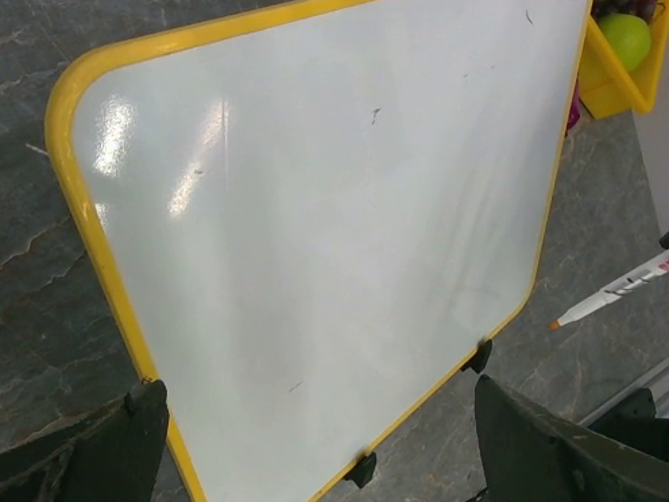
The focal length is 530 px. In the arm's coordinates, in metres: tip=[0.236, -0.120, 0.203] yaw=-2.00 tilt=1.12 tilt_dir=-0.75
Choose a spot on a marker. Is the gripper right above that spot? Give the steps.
Marker: at (590, 307)
Where the gripper would land: (200, 397)
Offset right in the image ≈ 0.219 m
Offset up in the image ≈ 0.052 m
Image right, in the arm's axes = (cos(yaw), sin(yaw)) = (cos(-2.00), sin(-2.00)) = (-0.416, -0.909)
Image up, in the arm's axes = (-sin(yaw), cos(yaw)) = (0.909, -0.416)
Move = offset right · image right + offset up · image up = 0.219 · (-0.416, -0.909) + 0.052 · (0.909, -0.416) = (-0.044, -0.221) m
Target = tip + move = (0.236, -0.120) + (-0.044, -0.221) = (0.192, -0.341) m
Length of the move = √((-0.044)² + (-0.221)²) = 0.225 m
Lined up (within 0.02 m)? 0.225 ≥ 0.02, so no
